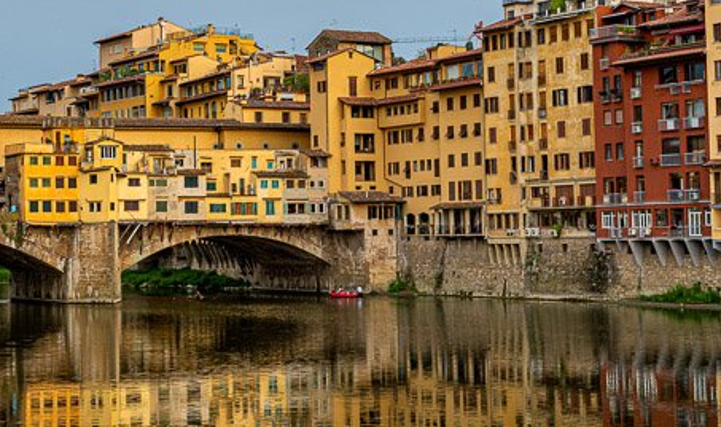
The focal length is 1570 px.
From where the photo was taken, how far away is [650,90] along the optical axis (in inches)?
3116

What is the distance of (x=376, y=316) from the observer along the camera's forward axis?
78.7 m

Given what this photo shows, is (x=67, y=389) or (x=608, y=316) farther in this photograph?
(x=608, y=316)

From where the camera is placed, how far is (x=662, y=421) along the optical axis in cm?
3993

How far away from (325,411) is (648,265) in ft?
125

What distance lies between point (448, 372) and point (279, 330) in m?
19.2

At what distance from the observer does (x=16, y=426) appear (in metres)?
42.1

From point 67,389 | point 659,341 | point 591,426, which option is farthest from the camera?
point 659,341

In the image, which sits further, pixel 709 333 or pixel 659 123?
pixel 659 123

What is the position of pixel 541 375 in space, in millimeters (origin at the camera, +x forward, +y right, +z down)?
(50757, 5854, 5210)

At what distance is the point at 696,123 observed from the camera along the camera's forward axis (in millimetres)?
76336

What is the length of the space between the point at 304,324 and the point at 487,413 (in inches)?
1263

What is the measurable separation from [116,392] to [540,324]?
2623 centimetres

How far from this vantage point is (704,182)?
7595 cm

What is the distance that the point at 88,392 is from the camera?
49042 millimetres

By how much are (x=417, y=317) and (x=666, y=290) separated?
12.3 m

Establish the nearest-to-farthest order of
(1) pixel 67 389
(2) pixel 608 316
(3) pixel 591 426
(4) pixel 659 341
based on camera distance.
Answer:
(3) pixel 591 426 < (1) pixel 67 389 < (4) pixel 659 341 < (2) pixel 608 316

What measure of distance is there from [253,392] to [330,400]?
297 cm

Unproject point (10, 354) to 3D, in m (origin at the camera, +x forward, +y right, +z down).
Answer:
(60.72, -13.41, 5.39)

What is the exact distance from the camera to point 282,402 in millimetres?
45874

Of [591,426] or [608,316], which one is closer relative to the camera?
[591,426]

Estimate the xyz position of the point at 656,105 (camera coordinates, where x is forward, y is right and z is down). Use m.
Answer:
(78.78, 14.90, -5.40)

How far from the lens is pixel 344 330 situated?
70.2 metres
